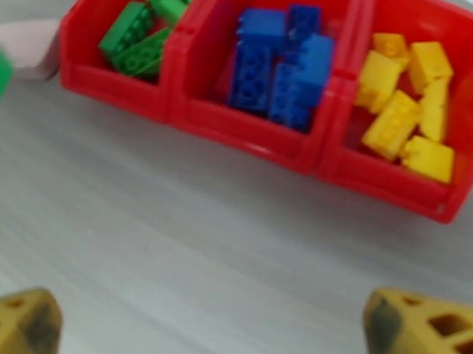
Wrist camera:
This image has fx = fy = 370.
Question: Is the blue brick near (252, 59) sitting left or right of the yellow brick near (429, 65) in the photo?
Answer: Left.

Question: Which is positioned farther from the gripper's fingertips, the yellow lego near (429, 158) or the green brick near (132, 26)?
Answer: The green brick.

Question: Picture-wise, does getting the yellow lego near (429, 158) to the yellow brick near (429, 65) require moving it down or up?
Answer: Up.

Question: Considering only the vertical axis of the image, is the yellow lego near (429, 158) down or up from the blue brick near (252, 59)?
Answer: Down.

